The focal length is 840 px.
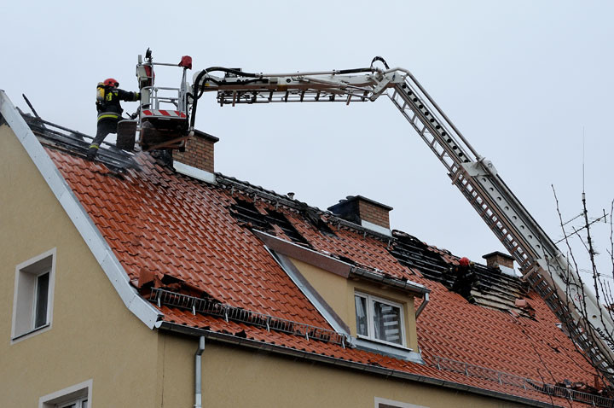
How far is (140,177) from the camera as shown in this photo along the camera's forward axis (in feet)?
46.3

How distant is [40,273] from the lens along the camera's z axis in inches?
474

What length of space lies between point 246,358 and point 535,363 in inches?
317

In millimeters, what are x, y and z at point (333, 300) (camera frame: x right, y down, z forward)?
(409, 1473, 12805)

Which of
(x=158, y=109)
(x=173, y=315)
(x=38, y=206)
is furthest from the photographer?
(x=158, y=109)

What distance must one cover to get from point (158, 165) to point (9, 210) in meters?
3.36

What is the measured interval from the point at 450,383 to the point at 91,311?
18.5 feet

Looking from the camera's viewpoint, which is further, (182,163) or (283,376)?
(182,163)

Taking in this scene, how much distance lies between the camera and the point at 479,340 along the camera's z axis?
53.3 feet

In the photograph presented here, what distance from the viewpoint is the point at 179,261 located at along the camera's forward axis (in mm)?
11742

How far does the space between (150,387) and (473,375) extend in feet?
22.0

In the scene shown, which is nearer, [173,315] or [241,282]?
[173,315]

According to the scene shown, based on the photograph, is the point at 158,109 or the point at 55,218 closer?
the point at 55,218

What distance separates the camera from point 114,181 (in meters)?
13.2

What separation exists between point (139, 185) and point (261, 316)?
3660 mm

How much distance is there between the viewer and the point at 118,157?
1448 centimetres

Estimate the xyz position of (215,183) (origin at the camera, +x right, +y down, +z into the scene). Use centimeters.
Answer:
(-176, -40, 1611)

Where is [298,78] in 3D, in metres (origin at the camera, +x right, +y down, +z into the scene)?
(-0.17, -2.42, 16.31)

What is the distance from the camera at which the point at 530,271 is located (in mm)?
16297

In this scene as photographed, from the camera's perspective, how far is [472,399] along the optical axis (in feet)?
44.1

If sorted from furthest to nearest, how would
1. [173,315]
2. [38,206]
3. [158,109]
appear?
[158,109] → [38,206] → [173,315]

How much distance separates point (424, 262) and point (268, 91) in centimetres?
574

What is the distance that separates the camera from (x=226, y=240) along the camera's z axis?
13.5 m
